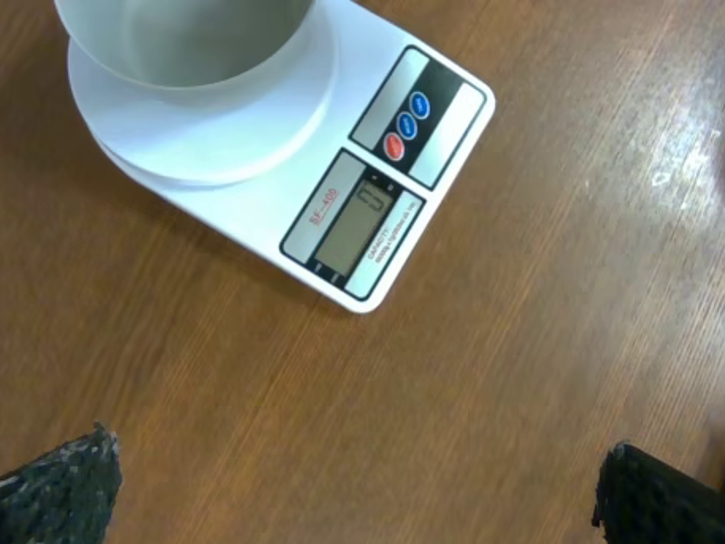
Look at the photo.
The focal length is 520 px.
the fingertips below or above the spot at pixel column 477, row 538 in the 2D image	above
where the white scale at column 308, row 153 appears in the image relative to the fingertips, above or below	above
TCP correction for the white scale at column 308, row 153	left: 3.2 centimetres; up: 1.4 centimetres
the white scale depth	28.1 centimetres
